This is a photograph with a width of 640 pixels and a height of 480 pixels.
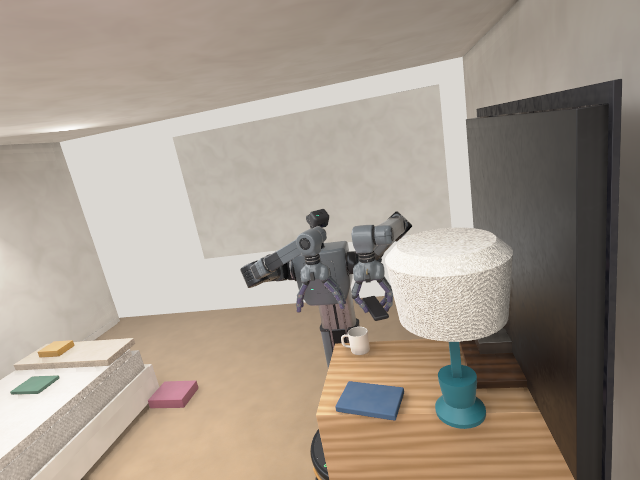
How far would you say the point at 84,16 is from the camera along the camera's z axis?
1.378m

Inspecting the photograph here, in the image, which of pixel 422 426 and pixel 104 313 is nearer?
pixel 422 426

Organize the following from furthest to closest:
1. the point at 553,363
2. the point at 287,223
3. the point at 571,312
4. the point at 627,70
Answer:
the point at 287,223 → the point at 627,70 → the point at 553,363 → the point at 571,312

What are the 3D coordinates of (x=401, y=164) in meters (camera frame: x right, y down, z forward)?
(1.553, -1.438, 7.236)

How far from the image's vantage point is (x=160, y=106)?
12.120 ft

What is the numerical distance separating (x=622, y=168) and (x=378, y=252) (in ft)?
3.232

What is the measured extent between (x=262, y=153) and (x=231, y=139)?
0.699 metres

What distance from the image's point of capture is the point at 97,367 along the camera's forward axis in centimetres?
322.2

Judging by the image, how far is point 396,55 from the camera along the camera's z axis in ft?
10.652

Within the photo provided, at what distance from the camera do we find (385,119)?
7.061 meters

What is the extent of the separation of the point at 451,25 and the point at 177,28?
1.797 m

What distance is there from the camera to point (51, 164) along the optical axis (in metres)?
4.994

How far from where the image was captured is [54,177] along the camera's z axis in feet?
16.454

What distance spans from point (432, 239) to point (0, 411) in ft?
11.267

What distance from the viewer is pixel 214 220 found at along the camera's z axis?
27.187 ft

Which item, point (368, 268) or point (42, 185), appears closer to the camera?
point (368, 268)

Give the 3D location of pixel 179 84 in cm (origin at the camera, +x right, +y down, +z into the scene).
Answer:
(-105.0, -116.3, 283.9)

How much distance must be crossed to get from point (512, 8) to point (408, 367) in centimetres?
223.7

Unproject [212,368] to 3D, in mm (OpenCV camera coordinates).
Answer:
(-1146, 1370, 4048)

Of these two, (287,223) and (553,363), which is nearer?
(553,363)

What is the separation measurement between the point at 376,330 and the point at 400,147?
162.04 inches

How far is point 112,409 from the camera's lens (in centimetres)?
313.1

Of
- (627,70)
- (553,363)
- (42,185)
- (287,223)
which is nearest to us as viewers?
(553,363)
